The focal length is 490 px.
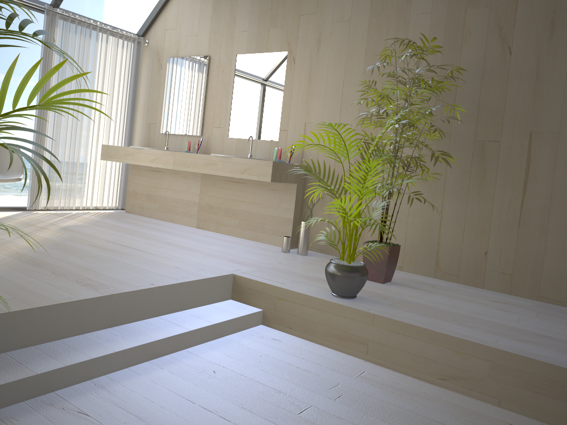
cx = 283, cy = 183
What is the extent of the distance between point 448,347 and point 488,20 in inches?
97.5

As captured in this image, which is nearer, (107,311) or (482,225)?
(107,311)

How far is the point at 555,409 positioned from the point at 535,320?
810mm

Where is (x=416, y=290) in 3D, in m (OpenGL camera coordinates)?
(0.90, -0.73, -3.32)

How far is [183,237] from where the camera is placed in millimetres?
4458

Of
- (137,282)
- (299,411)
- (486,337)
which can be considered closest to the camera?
(299,411)

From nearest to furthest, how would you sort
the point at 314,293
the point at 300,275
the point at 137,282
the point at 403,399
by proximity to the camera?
1. the point at 403,399
2. the point at 137,282
3. the point at 314,293
4. the point at 300,275

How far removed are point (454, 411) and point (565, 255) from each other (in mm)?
1697

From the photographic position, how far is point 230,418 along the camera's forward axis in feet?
6.26

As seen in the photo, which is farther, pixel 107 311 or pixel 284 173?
pixel 284 173

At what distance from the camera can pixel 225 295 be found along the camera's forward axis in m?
3.17

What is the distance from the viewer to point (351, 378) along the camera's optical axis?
94.6 inches

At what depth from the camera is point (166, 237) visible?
173 inches

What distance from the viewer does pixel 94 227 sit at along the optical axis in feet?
14.8

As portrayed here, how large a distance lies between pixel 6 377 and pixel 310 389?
4.10 feet

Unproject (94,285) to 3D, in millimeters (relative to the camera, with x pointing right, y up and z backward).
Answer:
(-1002, -545, -2599)

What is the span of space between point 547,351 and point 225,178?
3.30m

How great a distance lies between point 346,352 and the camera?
8.94 ft

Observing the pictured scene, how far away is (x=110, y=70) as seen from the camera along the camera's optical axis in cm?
562

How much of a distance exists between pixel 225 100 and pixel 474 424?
3.88m

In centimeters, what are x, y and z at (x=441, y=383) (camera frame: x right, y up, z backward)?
(78, -99, -242)

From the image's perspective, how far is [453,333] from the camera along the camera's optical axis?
8.00 feet

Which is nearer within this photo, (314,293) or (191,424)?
(191,424)
